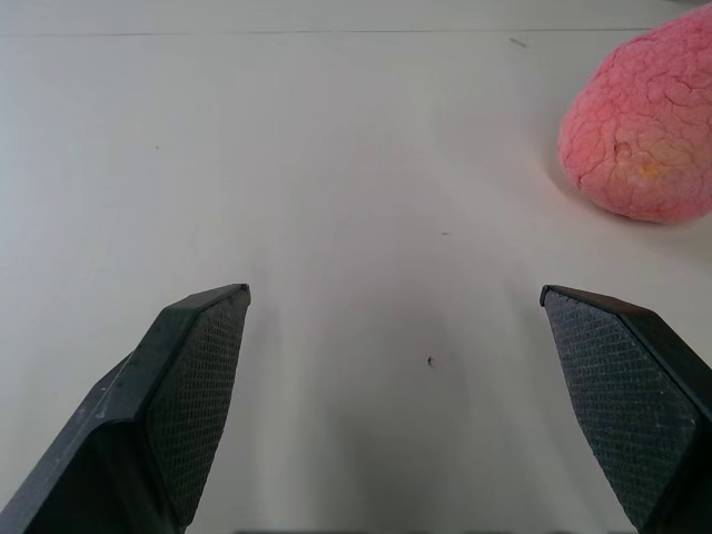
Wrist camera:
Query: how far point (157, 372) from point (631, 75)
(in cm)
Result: About 15.5 centimeters.
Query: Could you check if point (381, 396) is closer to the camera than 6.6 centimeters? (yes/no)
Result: No
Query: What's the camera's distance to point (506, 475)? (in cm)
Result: Approximately 9.6 centimeters.
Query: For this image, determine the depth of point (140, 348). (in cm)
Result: I'd say 6.7 centimeters.
